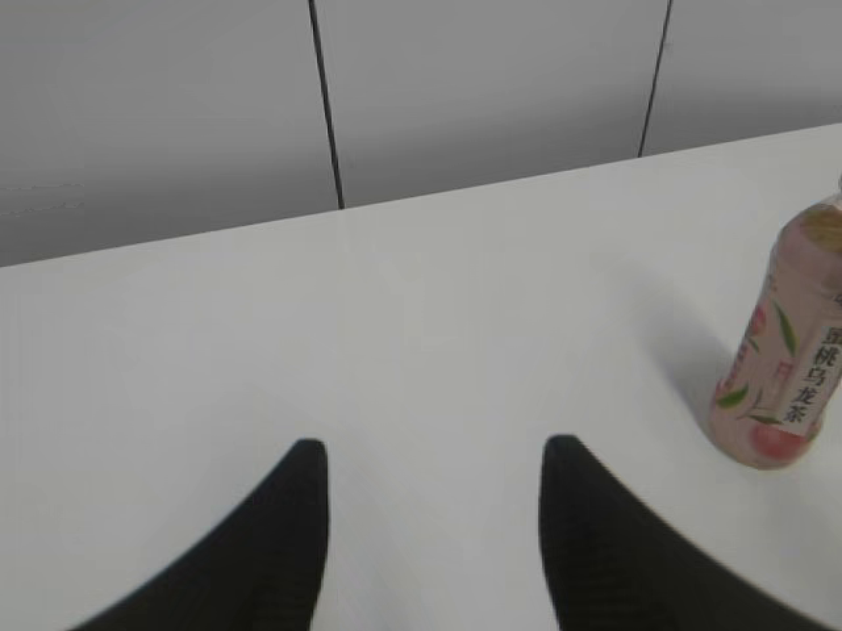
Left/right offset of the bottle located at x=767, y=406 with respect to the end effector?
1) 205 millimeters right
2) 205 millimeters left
1) 205 millimeters right
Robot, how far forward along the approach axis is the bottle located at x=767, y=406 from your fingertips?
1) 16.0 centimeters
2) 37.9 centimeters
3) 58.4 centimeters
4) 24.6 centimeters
4) 24.6 centimeters
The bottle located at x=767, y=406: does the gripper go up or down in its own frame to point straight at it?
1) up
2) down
2) down
